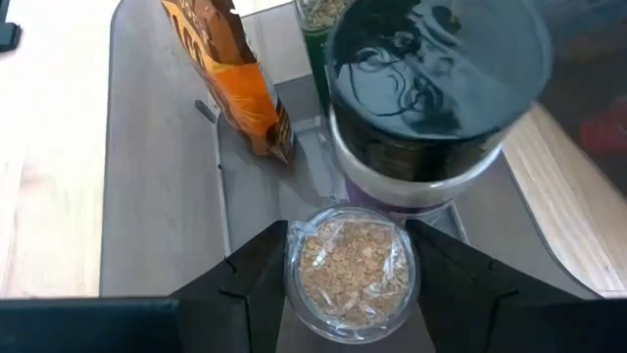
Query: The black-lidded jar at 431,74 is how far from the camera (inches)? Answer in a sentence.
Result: In this image, the depth of the black-lidded jar at 431,74 is roughly 2.5 in.
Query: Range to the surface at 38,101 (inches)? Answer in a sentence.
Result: Looking through the camera, the surface at 38,101 is about 9.5 in away.
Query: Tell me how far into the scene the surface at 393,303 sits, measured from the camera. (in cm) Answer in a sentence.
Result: The range from the camera to the surface at 393,303 is 8.1 cm.
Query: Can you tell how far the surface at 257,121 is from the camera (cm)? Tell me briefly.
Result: The surface at 257,121 sits 14.9 cm from the camera.
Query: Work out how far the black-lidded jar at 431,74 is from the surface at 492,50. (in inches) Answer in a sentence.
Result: Measured in 3D, the distance from the black-lidded jar at 431,74 to the surface at 492,50 is 0.5 in.
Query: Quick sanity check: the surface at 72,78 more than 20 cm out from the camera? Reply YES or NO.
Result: YES.
